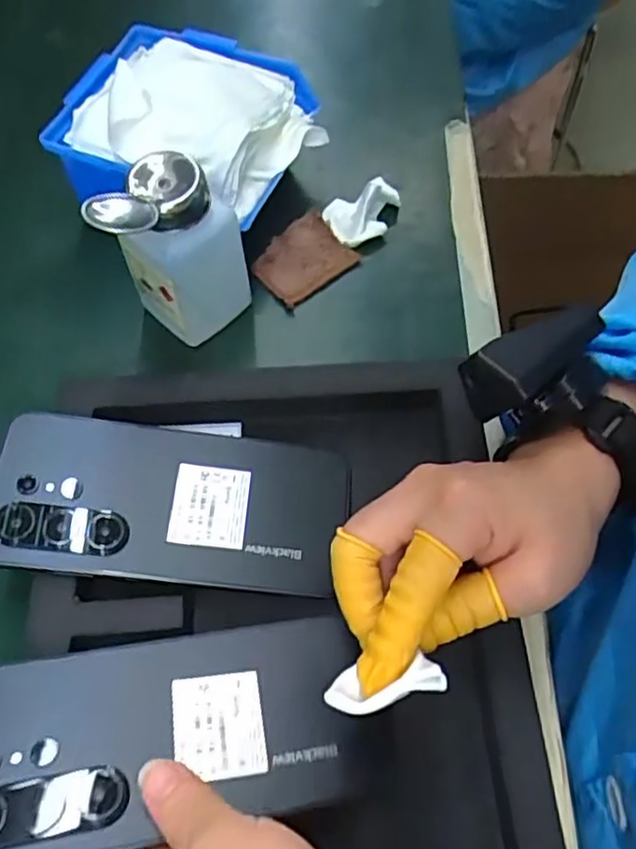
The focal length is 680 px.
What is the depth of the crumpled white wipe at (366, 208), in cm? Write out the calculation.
Endpoints: (331, 232), (399, 195)
Physical span ≈ 5.0 cm
Apparent span = √((399 − 331)² + (232 − 195)²) = 77 px
Depth = focal length × physical span / apparent span = 680 × 5.0 / 77 = 44.2 cm
